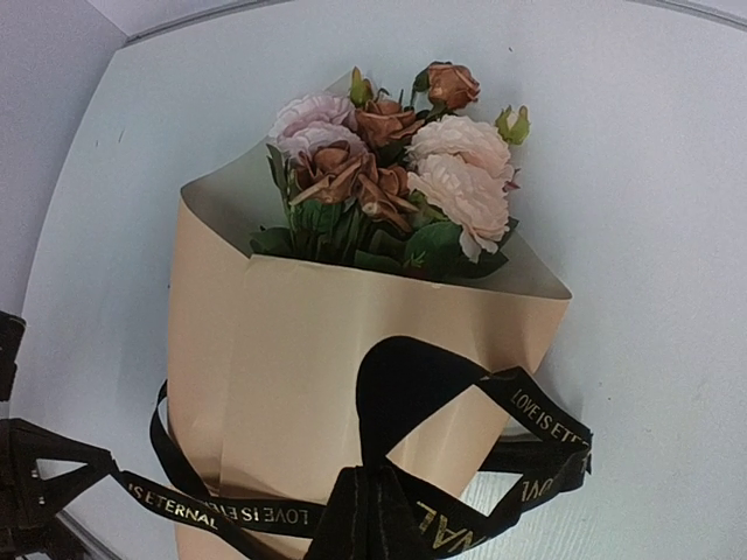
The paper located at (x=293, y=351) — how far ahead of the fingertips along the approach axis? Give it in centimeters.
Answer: 13.8
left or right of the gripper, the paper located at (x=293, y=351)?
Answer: left
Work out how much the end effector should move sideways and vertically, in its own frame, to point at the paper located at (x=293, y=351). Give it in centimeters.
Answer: 4.6 left, then 6.0 down
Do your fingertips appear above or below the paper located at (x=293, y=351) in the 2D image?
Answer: below
